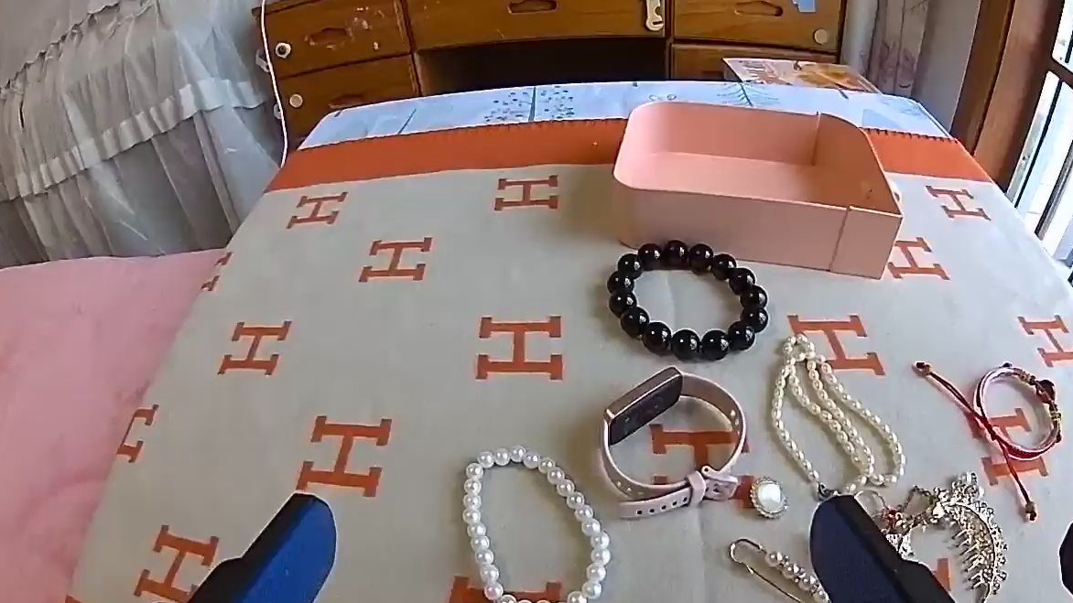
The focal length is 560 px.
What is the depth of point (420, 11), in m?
0.92
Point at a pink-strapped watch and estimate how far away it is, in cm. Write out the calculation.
Location: (669, 386)
Edge pixels: (659, 372), (687, 507)
Apparent span = sqrt((687 - 659)^2 + (507 - 372)^2) = 138 px
Actual span ≈ 6.1 cm
Depth = focal length * actual span / apparent span = 560 * 6.1 / 138 = 24.8 cm
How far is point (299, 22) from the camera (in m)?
0.91
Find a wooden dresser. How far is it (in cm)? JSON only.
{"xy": [512, 6], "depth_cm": 90.6}
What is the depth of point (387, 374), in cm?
29.6
